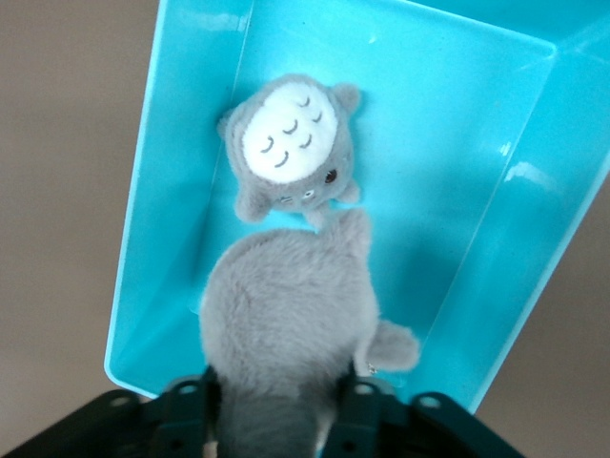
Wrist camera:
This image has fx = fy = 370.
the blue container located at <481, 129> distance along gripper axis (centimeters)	12.0
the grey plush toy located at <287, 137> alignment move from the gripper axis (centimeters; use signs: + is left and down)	[0.3, -11.5]
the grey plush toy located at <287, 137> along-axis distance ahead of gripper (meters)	0.075
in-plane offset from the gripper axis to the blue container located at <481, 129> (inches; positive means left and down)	[-5.5, -5.1]
